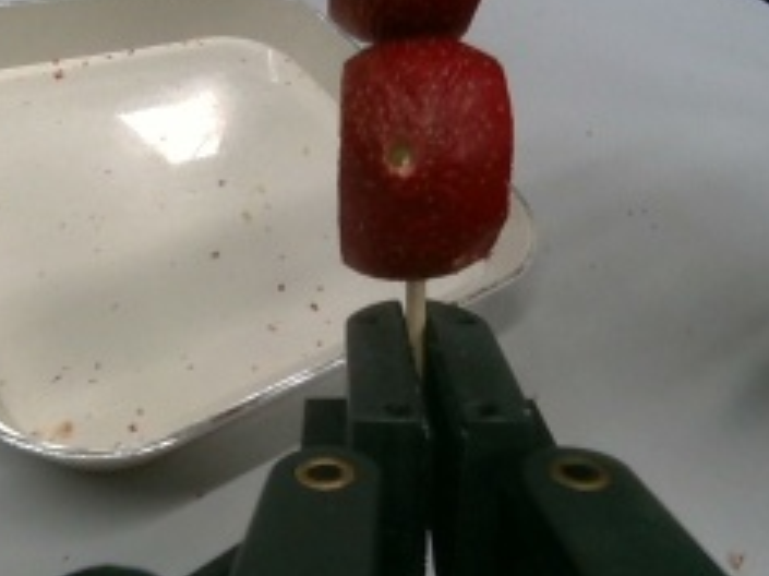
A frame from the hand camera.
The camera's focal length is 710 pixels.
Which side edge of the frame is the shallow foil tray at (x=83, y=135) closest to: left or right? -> left
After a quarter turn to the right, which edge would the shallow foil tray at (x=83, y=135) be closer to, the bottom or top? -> top
